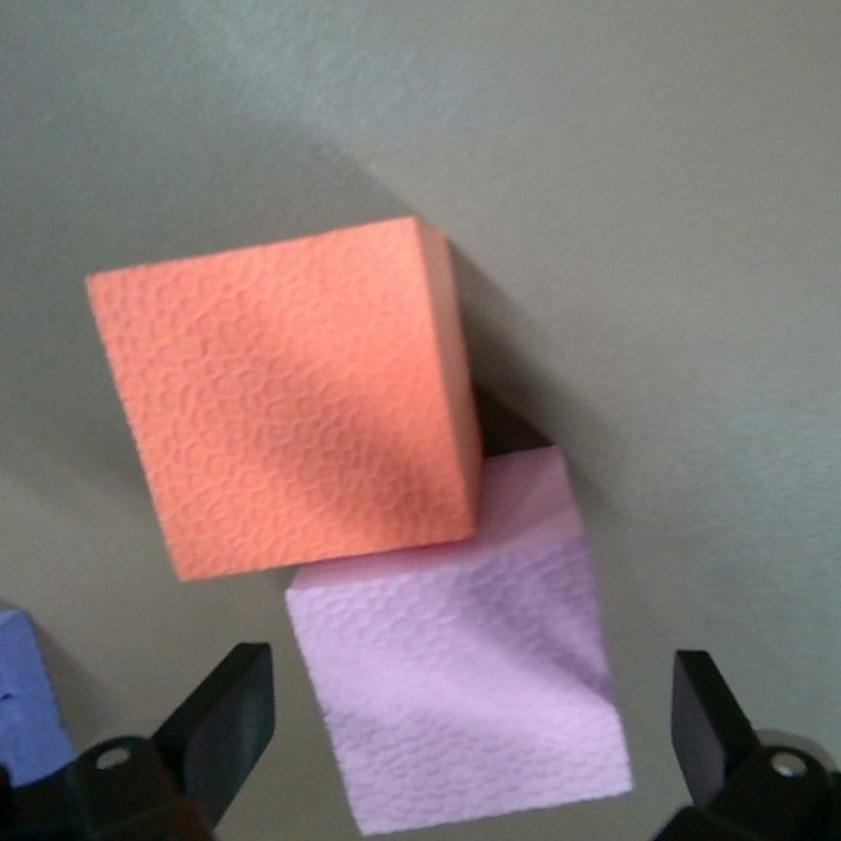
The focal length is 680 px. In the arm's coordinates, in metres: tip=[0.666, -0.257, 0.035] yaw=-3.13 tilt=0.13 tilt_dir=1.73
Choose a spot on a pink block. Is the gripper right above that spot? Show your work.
Pink block: pixel (459, 682)
Where the gripper would land: (474, 684)
Gap right in the image ~ -0.002 m
Gap up in the image ~ 0.018 m
Image right, in the arm's axes = (cos(yaw), sin(yaw)) = (cos(-3.13), sin(-3.13)) = (-1.000, -0.012)
Image up, in the arm's axes = (-sin(yaw), cos(yaw)) = (0.012, -1.000)
Move = gap right * image right + gap up * image up = -0.002 * (-1.000, -0.012) + 0.018 * (0.012, -1.000) = (0.002, -0.018) m
Target = tip + move = (0.666, -0.257) + (0.002, -0.018) = (0.668, -0.275) m
Length of the move = sqrt(0.002**2 + (-0.018)**2) = 0.018 m
Lined up (within 0.02 m)? 0.018 < 0.02, so yes
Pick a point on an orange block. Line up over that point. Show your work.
Orange block: pixel (286, 421)
Where the gripper would land: (474, 684)
Gap right in the image ~ -0.031 m
Gap up in the image ~ 0.071 m
Image right, in the arm's axes = (cos(yaw), sin(yaw)) = (cos(-3.13), sin(-3.13)) = (-1.000, -0.012)
Image up, in the arm's axes = (-sin(yaw), cos(yaw)) = (0.012, -1.000)
Move = gap right * image right + gap up * image up = -0.031 * (-1.000, -0.012) + 0.071 * (0.012, -1.000) = (0.032, -0.071) m
Target = tip + move = (0.666, -0.257) + (0.032, -0.071) = (0.698, -0.328) m
Length of the move = sqrt(0.032**2 + (-0.071)**2) = 0.078 m
Lined up before the move (within 0.02 m)? 0.078 >= 0.02, so no
